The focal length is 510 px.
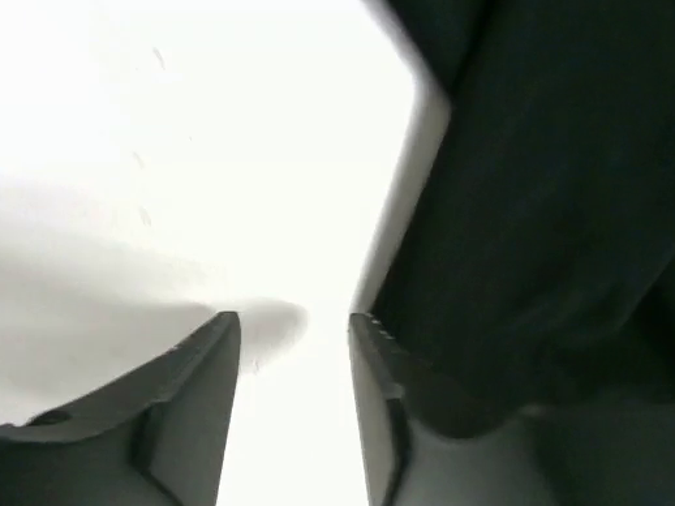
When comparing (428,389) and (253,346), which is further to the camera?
(253,346)

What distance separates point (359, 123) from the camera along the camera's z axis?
0.170 metres

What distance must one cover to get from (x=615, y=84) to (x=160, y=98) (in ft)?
0.532

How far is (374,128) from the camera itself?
0.565 ft

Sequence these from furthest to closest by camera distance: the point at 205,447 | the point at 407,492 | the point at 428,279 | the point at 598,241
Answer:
the point at 598,241
the point at 428,279
the point at 205,447
the point at 407,492

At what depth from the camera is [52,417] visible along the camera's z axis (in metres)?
0.072

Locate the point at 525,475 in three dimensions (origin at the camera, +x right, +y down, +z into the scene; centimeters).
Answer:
(1.4, 1.7, 3.9)

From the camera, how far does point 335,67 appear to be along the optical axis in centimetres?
16.4

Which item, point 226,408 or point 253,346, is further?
point 253,346

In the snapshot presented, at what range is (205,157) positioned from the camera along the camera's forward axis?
0.153 m

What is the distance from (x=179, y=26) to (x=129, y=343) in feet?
0.314

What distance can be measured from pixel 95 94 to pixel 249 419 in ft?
0.368

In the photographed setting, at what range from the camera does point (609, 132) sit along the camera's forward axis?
0.196 m

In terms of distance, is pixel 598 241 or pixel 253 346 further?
pixel 598 241

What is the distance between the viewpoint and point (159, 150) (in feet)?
0.487

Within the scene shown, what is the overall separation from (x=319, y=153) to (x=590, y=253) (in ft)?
0.370

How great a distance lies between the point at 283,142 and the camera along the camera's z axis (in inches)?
6.36

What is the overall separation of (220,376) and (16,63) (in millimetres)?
101

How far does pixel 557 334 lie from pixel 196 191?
0.144 meters

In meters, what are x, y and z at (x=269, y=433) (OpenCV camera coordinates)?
(-0.024, 0.062, 0.173)

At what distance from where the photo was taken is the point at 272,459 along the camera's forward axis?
0.573ft

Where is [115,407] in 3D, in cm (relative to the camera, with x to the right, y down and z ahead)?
(-3.5, 2.4, 7.7)

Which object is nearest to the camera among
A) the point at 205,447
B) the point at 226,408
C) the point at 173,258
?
the point at 205,447
